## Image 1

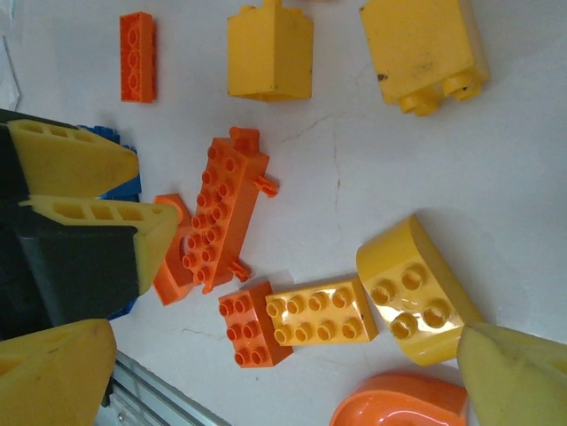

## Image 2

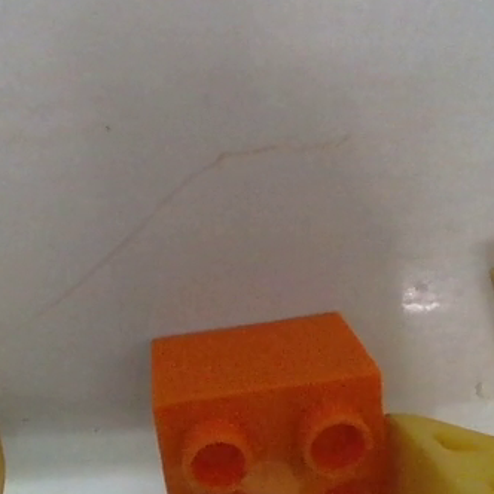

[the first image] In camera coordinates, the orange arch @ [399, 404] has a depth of 16.2 centimetres.
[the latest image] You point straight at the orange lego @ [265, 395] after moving 1.0 centimetres right and 1.8 centimetres up.
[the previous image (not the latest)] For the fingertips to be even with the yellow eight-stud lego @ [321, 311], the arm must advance 7.6 centimetres.
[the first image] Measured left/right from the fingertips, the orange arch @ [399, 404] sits 5.3 centimetres right.
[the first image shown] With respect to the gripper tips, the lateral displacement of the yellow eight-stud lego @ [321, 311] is 1.9 centimetres right.
